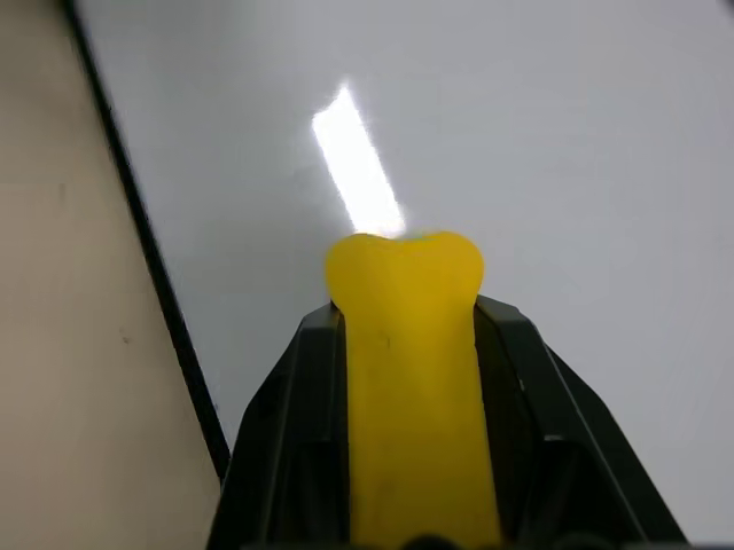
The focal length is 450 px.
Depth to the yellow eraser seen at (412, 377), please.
3.2 inches

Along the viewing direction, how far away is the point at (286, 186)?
5.4 inches

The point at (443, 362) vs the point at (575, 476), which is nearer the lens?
the point at (575, 476)

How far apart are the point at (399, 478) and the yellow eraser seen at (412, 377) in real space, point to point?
0.7 inches

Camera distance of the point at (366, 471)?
2.9 inches

